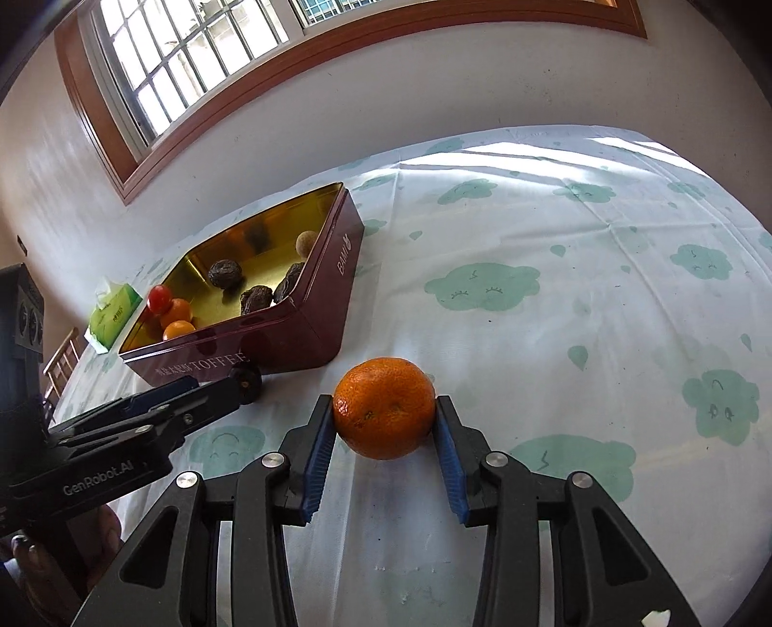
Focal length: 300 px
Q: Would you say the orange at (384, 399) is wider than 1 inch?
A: Yes
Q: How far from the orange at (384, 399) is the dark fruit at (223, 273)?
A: Approximately 10.3 inches.
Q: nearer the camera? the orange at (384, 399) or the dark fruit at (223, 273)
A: Pretty sure it's the orange.
